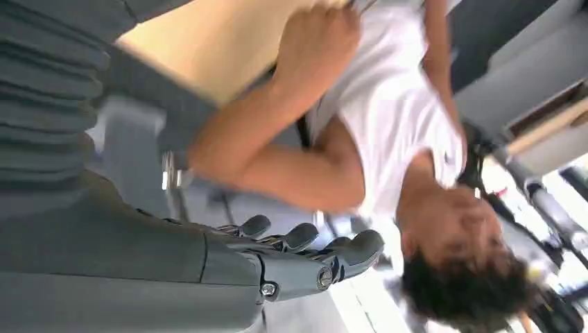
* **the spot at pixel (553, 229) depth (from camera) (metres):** 1.34
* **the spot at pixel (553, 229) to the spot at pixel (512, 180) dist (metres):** 0.28
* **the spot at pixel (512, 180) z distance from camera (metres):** 1.51
